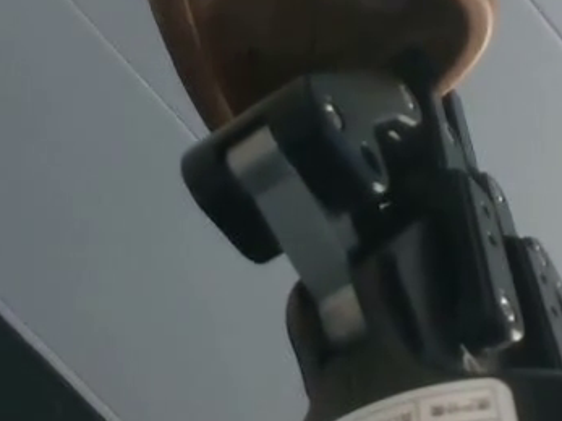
Depth estimate for the spot at 89,112, please.
Answer:
44.1 in.
Please report the distance between the lens and the spot at 59,191.
Answer:
46.6 in.
Report the point-to-point distance between the spot at 59,191 and the spot at 182,264.
Answer:
7.0 in.
Where along the depth axis is the spot at 133,293, counting from the camera?
Answer:
46.8 in.
Is the spot at 182,264 nearer than 85 in to the camera or not? True or false?
Answer:
True.
distance from camera to the spot at 131,57?
Answer:
42.5 in.
Along the viewing direction, how far away is the spot at 97,57?
Answer:
42.9 in.
